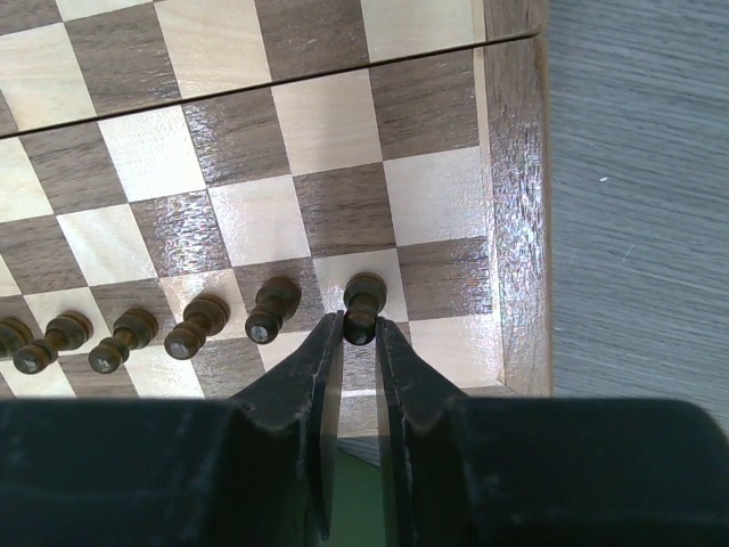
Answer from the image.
The surface at (607,375) is at a depth of 196 millimetres.
From the lens, the surface at (133,153) is about 150 millimetres away.
The estimated depth of the surface at (366,359) from the camera is 175 millimetres.
